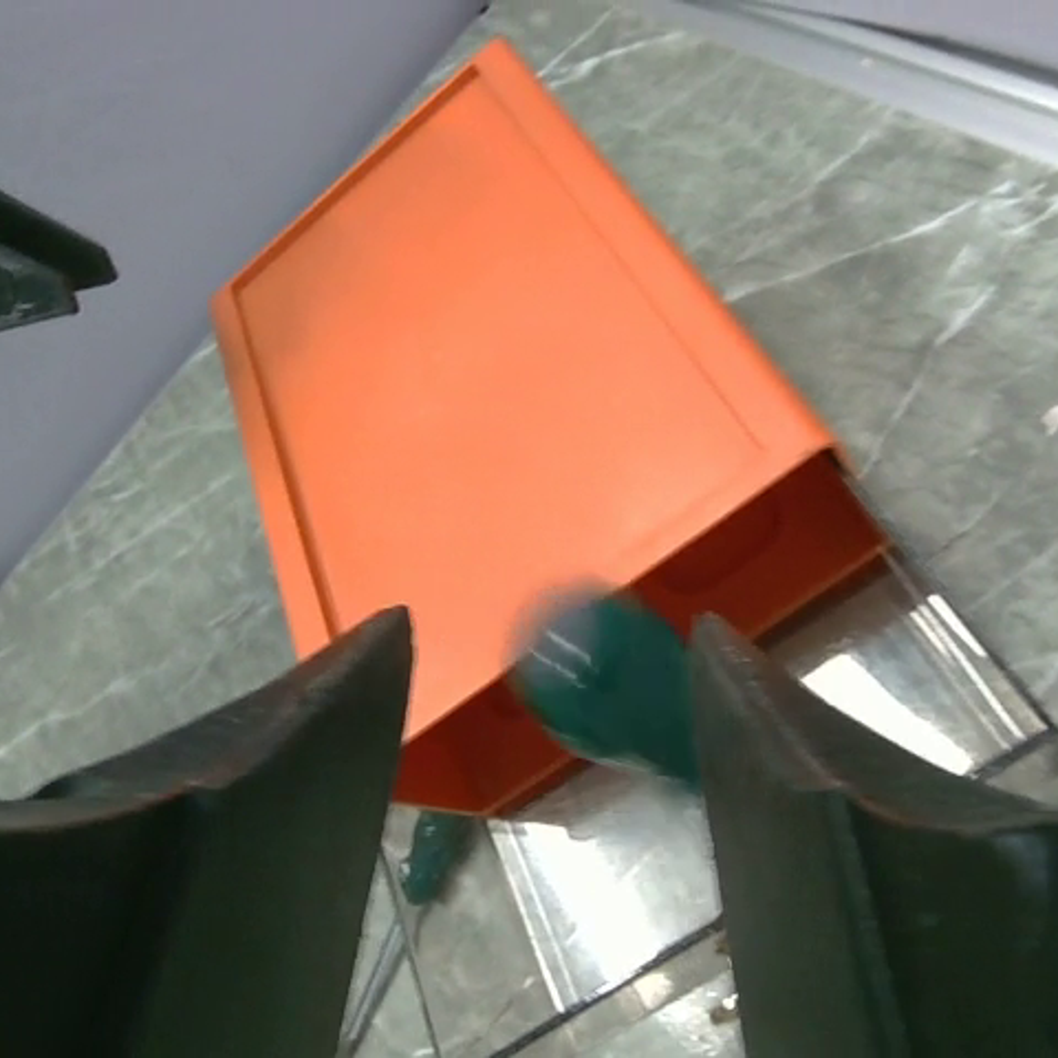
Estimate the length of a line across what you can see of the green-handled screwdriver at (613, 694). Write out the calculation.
Physical size ≈ 4.5 cm
Opposite edges: (595, 762), (638, 602)
Size in pixels = sqrt((638 - 595)^2 + (762 - 602)^2) = 166 px
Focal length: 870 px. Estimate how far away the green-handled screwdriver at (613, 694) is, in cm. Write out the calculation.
Distance = focal length * physical size / size in pixels = 870 * 4.5 / 166 = 23.6 cm
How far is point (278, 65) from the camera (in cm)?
61.3
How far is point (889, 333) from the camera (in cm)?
37.0
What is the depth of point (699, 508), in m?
0.215
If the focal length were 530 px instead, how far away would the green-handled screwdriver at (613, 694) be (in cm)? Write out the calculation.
Distance = focal length * physical size / size in pixels = 530 * 4.5 / 166 = 14.4 cm
